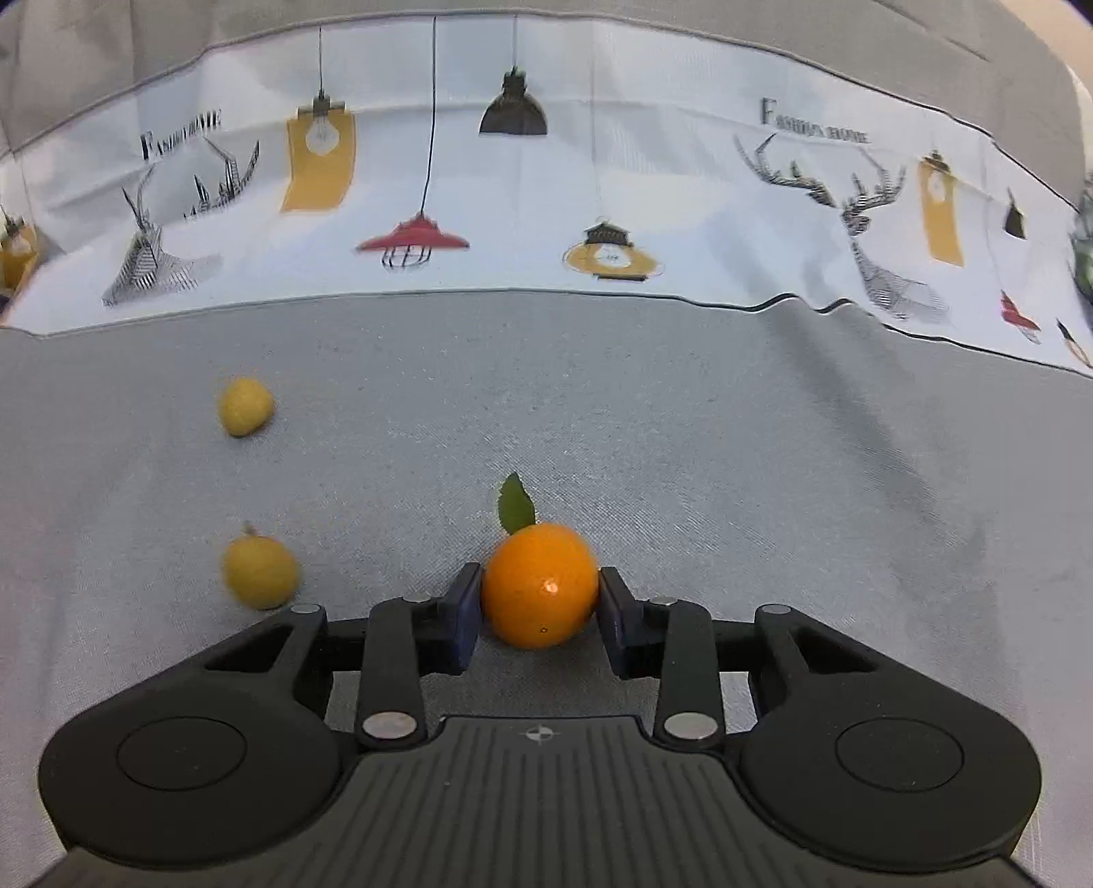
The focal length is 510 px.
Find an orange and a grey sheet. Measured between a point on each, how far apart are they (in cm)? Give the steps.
Orange: at (540, 584), depth: about 12.3 cm
Grey sheet: at (882, 482), depth: about 20.3 cm
Gap in the image plane: about 16.1 cm
Depth gap = 20.3 - 12.3 = 8.0 cm
Distance = sqrt(gap in the image plane^2 + depth gap^2) = sqrt(16.1^2 + 8.0^2) = 18.0 cm
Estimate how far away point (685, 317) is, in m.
0.280
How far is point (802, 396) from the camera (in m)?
0.240
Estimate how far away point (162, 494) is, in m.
0.187
